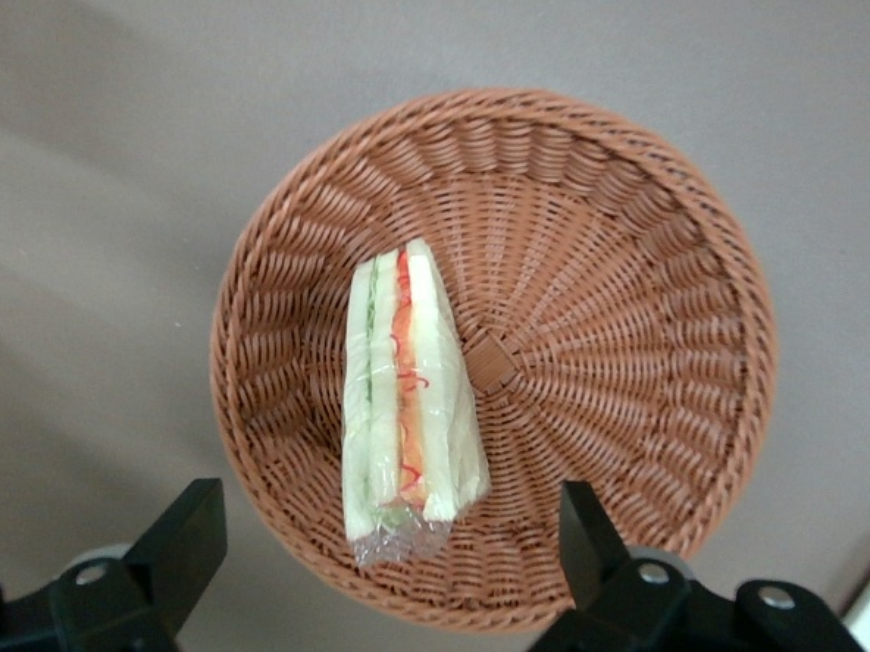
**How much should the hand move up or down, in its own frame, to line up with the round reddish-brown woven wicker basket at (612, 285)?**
37 mm up.

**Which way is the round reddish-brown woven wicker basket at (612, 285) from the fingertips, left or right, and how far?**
111 mm to the right.

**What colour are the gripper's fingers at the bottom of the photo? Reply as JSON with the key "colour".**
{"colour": "black"}

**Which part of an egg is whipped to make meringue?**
The egg white

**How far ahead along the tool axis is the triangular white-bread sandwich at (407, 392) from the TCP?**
96 mm.

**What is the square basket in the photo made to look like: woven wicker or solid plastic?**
The basket is round rather than square, and it looks like woven wicker.

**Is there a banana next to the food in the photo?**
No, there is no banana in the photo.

